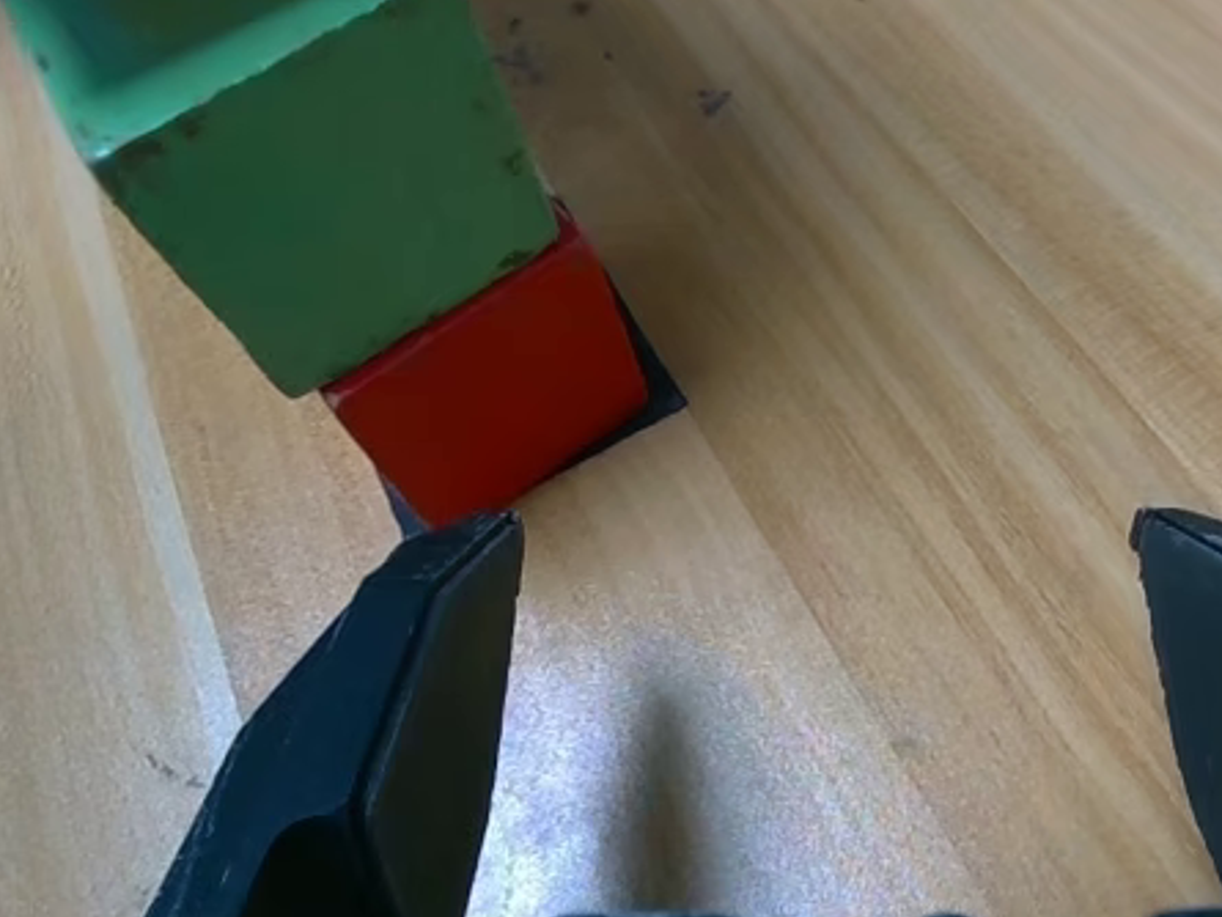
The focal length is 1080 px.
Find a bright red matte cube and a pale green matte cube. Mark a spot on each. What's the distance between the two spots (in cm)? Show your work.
Bright red matte cube: at (498, 385), depth ≈ 15.2 cm
Pale green matte cube: at (333, 210), depth ≈ 12.0 cm
Difference in the image plane ≈ 2.0 cm
Depth difference = 15.2 − 12.0 = 3.2 cm
Distance = √(difference in the image plane² + depth difference²) = √(2.0² + 3.2²) = 3.8 cm
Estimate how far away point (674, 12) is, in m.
0.23
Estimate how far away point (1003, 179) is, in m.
0.19
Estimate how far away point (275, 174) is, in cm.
11.3
